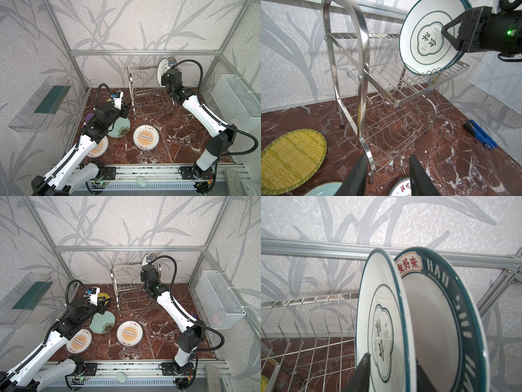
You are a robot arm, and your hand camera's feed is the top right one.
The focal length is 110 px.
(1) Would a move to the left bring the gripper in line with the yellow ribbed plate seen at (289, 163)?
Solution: yes
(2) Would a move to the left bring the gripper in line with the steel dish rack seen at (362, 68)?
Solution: yes
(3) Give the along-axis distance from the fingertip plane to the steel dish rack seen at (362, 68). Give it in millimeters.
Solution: 106mm.
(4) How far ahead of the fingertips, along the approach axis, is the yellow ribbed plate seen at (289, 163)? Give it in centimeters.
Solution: Something like 16cm.
